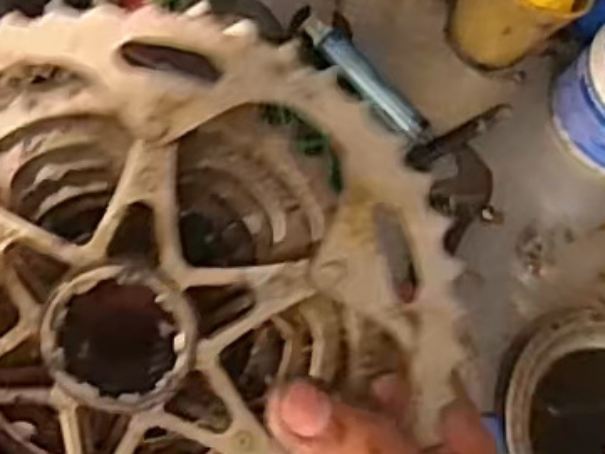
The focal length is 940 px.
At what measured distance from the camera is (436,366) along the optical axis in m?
0.26

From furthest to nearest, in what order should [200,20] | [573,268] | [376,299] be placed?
[573,268], [376,299], [200,20]

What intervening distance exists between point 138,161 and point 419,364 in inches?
3.66

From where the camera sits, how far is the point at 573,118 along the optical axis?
2.221 feet

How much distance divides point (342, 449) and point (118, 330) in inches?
3.26

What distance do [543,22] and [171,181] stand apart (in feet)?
1.50

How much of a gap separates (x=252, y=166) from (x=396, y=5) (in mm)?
506

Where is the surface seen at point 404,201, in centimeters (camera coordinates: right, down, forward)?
(2.6, -0.7, 25.2)

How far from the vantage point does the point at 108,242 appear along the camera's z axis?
0.821 ft

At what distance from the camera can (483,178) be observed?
67.3cm

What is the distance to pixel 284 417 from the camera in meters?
0.25

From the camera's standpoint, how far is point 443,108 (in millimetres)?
734

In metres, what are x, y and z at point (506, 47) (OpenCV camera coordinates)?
(0.141, -0.126, 0.678)

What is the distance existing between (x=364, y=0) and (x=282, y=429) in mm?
535

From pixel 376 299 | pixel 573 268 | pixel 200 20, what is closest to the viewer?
pixel 200 20

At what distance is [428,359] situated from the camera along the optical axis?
264 mm

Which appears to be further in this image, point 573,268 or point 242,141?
point 573,268

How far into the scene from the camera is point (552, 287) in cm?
68.3

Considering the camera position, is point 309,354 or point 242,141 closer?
point 242,141

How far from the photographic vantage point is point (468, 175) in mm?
675

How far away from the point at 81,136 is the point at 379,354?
0.10m

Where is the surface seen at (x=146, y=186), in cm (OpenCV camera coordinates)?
(-4.1, -1.1, 24.6)
